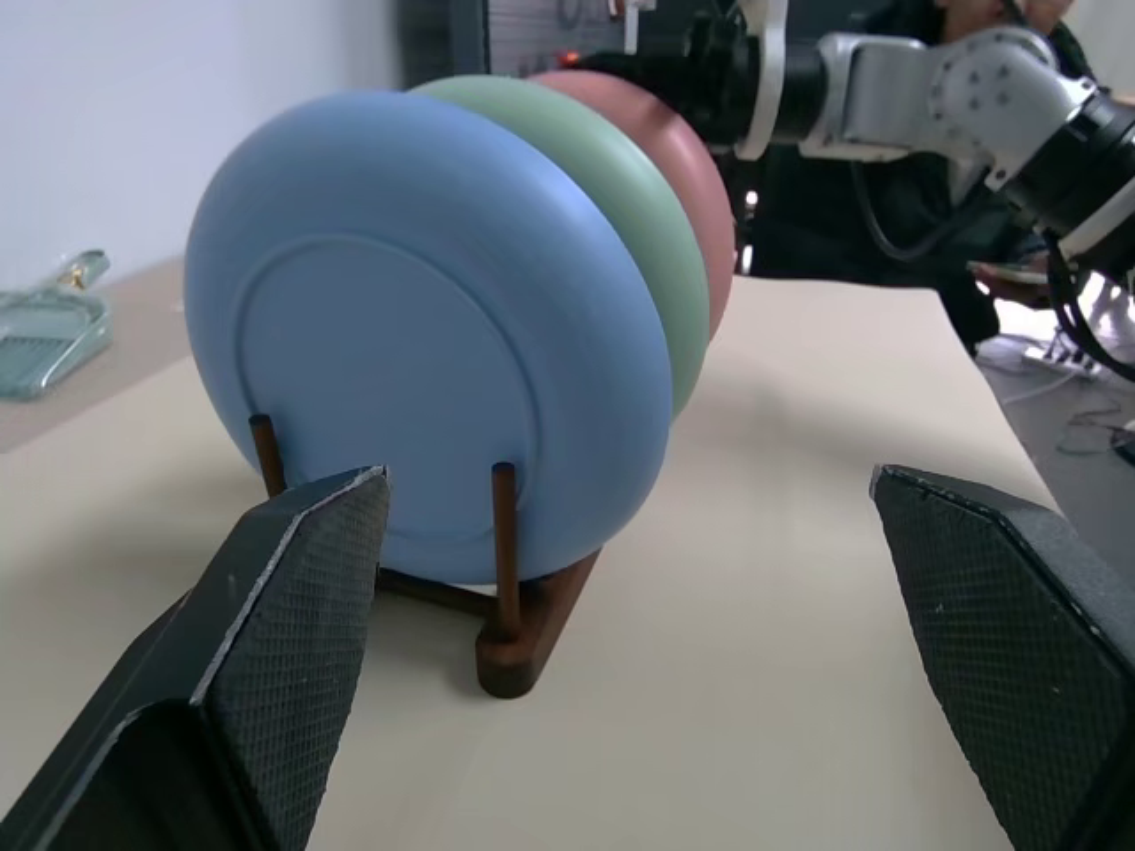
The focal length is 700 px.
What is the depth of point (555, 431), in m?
0.208
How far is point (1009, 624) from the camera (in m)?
0.070
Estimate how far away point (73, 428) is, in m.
0.425
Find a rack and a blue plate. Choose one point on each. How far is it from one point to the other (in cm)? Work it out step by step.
Rack: pixel (525, 616), depth ≈ 27.0 cm
Blue plate: pixel (408, 291), depth ≈ 20.0 cm
Difference across the image ≈ 11.6 cm
Depth difference = 27.0 - 20.0 = 7.0 cm
Distance = √(difference across the image² + depth difference²) = √(11.6² + 7.0²) = 13.5 cm
